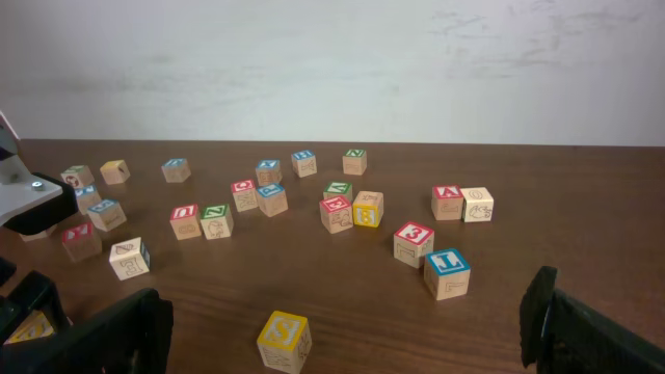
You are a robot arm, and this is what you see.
Which should a helper touch first if told to work through the objects from right to left in this photo, the red-and-white cube at (414, 237) or the green-faced cube at (215, 214)?
[1] the green-faced cube [2] the red-and-white cube
[2]
Does the green-faced cube at (215, 214) sit sideways between the red-and-white cube at (414, 237) and the image's left edge?
[1] yes [2] no
[1]
